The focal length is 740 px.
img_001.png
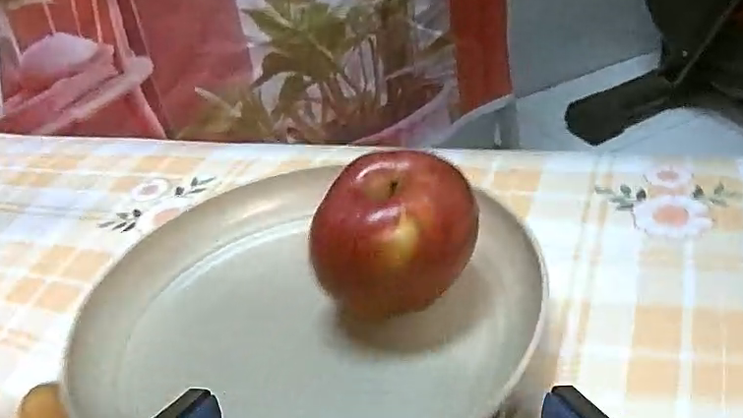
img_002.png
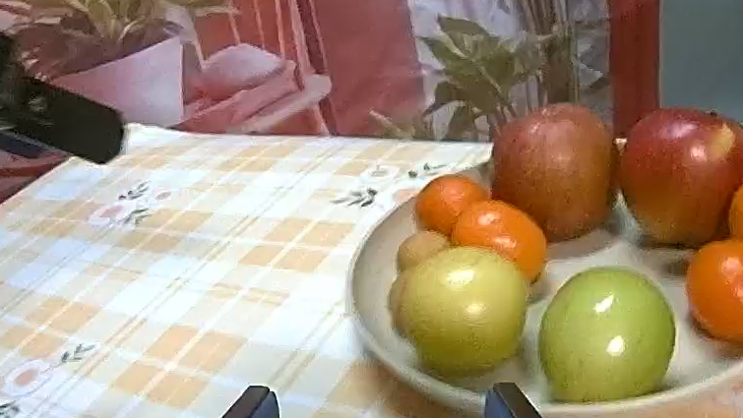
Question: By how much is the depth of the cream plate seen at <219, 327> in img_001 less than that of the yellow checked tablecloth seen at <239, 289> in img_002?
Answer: 5.8 centimetres.

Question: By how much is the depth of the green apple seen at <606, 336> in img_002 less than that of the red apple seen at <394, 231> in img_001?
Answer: 4.2 centimetres.

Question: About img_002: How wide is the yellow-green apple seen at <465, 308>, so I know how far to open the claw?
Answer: About 4.5 centimetres.

